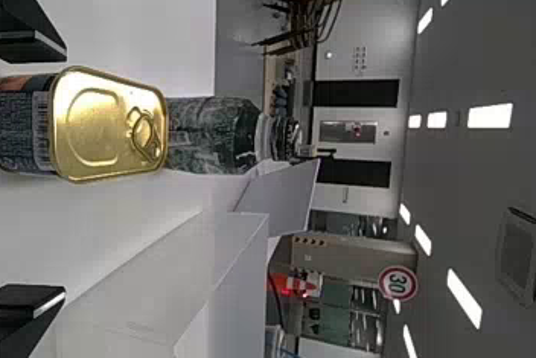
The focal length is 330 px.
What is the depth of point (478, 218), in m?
4.238
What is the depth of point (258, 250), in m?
0.443
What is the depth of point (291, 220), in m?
0.786
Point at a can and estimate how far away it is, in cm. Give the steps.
Pixel: (76, 122)
Endpoints: (75, 67), (75, 182)
Size in pixels = 182 − 67 = 115 px
Physical size ≈ 5.5 cm
Depth = focal length × physical size / size in pixels = 330 × 5.5 / 115 = 15.8 cm
